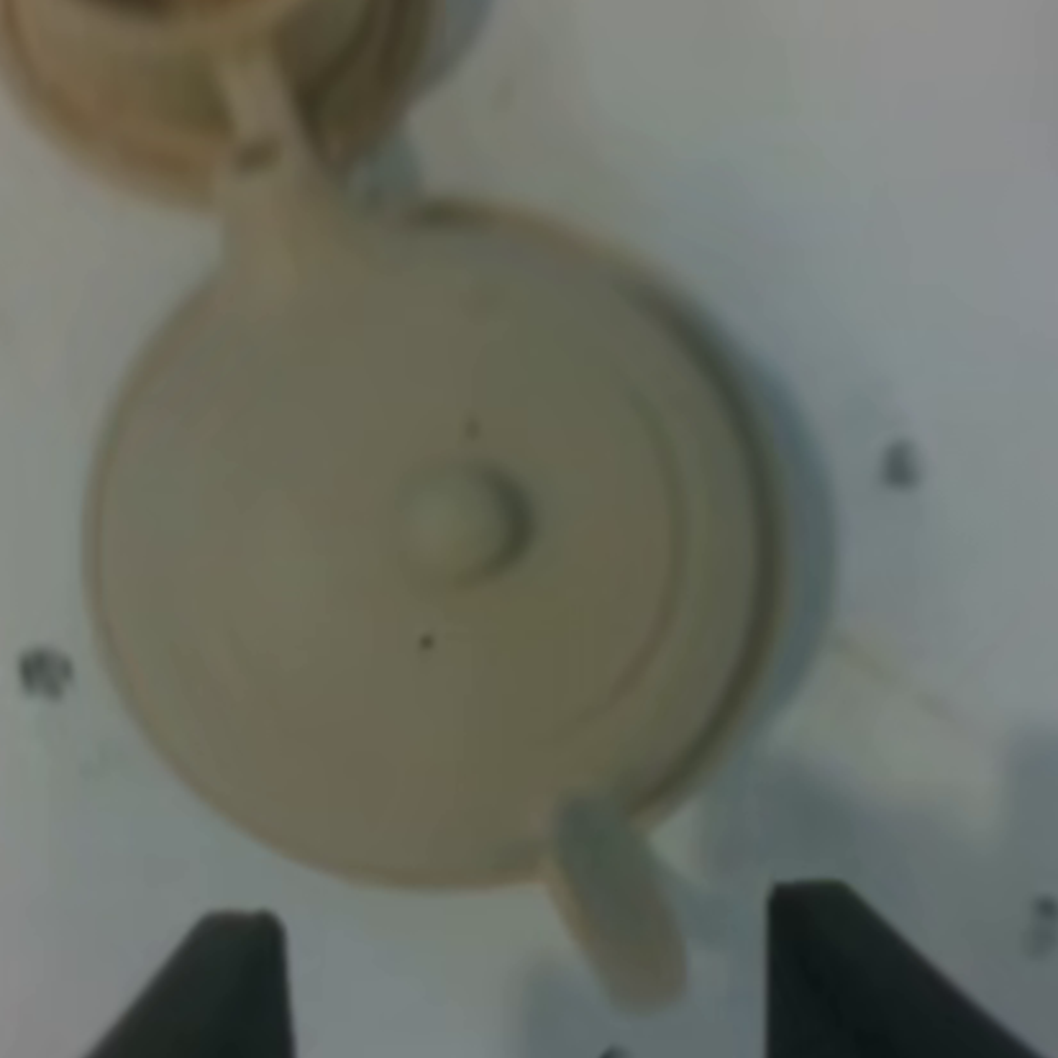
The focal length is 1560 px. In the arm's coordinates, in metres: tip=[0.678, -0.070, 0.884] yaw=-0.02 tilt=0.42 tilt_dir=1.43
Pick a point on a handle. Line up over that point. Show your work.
Handle: at (608, 892)
Where the gripper would land: (396, 780)
Error right in the picture ≈ 0.032 m
Error up in the picture ≈ -0.016 m
Picture right, in the arm's axes = (cos(yaw), sin(yaw)) = (cos(-0.02), sin(-0.02)) = (1.000, -0.020)
Picture up, in the arm's axes = (-sin(yaw), cos(yaw)) = (0.020, 1.000)
Move = error right × picture right + error up × picture up = 0.032 × (1.000, -0.020) + (-0.016) × (0.020, 1.000) = (0.032, -0.017) m
Target = tip + move = (0.678, -0.070) + (0.032, -0.017) = (0.710, -0.087) m
Length of the move = √(0.032² + (-0.017)²) = 0.036 m
Lined up already (within 0.02 m)? 0.036 ≥ 0.02, so no
